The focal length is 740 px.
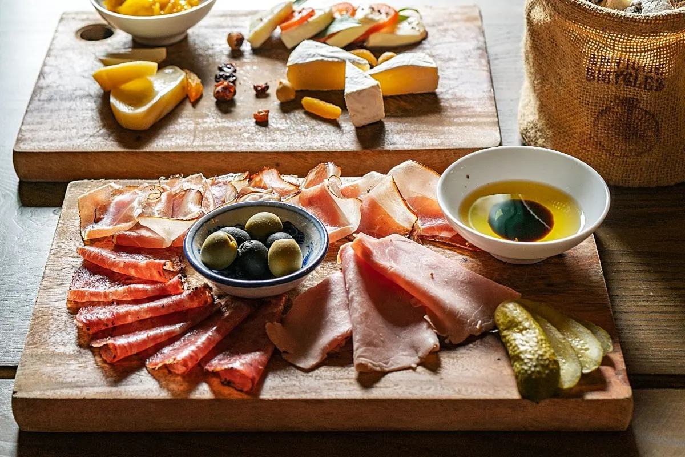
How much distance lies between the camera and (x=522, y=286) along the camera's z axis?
5.63 ft

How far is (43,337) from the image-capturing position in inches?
62.6

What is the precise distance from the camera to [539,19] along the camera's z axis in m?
2.07

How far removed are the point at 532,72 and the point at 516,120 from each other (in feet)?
0.78

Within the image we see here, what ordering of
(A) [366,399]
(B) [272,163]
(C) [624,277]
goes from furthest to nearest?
(B) [272,163]
(C) [624,277]
(A) [366,399]

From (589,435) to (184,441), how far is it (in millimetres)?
809

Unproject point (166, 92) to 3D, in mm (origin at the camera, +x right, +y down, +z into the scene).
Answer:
(-546, -420, 2307)

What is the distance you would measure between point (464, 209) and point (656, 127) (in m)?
0.62

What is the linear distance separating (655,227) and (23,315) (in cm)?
162

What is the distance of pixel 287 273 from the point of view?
1.58m

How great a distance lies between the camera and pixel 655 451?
1454 millimetres

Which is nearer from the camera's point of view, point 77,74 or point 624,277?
point 624,277

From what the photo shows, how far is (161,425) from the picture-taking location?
149cm

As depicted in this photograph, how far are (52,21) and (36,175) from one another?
107cm

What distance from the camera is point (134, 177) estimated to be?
2215 millimetres

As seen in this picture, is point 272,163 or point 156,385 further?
point 272,163

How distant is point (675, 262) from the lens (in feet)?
6.16

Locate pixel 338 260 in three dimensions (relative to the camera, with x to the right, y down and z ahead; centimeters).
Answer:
(-1, 8, 177)

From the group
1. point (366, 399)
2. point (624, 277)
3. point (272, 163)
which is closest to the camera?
point (366, 399)

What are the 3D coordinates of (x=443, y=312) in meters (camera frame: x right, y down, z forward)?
(0.21, 0.18, 1.57)

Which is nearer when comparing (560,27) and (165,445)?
(165,445)

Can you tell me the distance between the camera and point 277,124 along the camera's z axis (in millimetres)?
2281

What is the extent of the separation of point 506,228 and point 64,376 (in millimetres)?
1038
